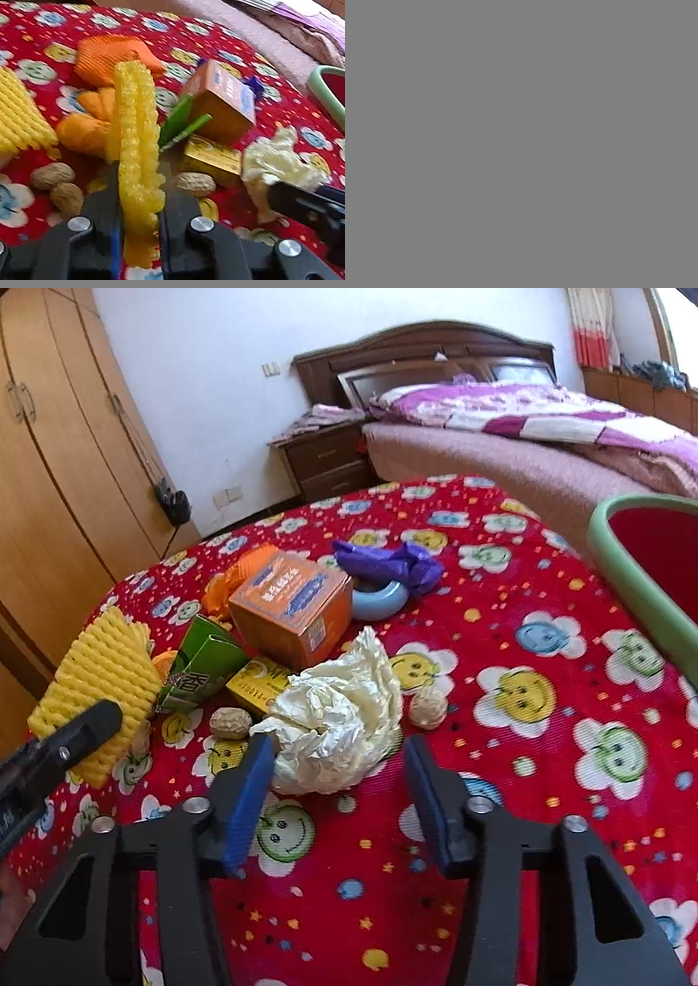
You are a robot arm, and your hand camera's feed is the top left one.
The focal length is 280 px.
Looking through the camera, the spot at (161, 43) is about 33.8 cm away.
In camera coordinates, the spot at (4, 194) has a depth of 14.1 cm.
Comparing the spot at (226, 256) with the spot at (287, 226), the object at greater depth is the spot at (287, 226).
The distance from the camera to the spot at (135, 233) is 9.4 cm.
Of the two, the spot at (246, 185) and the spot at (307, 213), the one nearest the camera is the spot at (307, 213).
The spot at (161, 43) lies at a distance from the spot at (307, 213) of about 26.8 cm.
